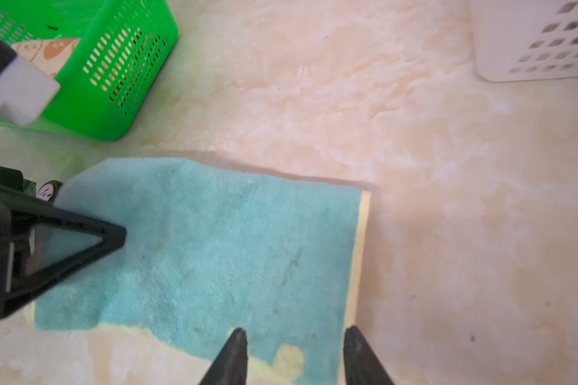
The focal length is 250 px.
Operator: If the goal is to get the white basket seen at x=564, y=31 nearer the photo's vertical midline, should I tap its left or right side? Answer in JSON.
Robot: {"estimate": "right"}
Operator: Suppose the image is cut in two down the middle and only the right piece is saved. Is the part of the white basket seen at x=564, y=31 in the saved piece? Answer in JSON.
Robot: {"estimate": "yes"}
